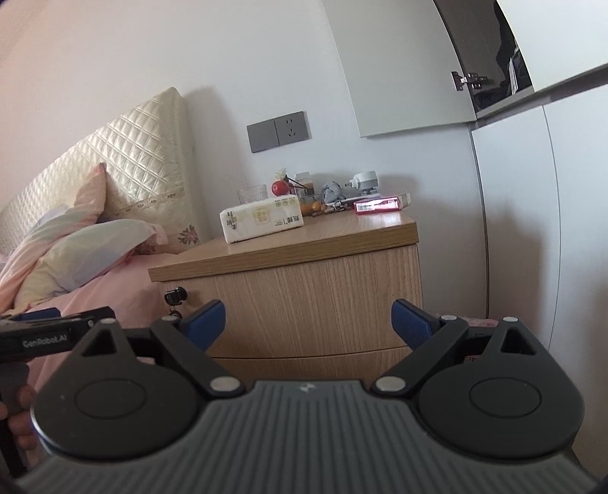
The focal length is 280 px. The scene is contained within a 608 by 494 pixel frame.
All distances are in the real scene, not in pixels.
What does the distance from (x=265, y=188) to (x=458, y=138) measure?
0.556 metres

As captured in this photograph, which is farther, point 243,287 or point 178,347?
point 243,287

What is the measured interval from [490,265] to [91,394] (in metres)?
0.905

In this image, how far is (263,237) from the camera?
45.0cm

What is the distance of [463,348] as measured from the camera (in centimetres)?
7.7

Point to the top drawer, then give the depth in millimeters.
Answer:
(304,304), 362 millimeters

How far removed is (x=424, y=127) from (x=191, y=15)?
88.6 cm

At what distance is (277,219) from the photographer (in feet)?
1.526

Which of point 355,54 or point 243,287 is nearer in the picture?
point 243,287

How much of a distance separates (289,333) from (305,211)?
0.340m

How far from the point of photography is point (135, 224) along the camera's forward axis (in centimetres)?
56.3

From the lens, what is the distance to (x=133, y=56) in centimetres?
77.2

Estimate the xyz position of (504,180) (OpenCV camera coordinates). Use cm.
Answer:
(47.2, -13.2, 55.2)

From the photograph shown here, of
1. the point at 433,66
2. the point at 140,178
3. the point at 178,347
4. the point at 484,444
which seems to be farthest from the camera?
the point at 140,178

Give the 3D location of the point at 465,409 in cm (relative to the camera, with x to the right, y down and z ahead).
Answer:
(3.2, 3.6, 4.3)

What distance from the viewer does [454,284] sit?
2.552ft

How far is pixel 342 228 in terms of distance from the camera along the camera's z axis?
1.207 feet

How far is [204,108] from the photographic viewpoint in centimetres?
78.2
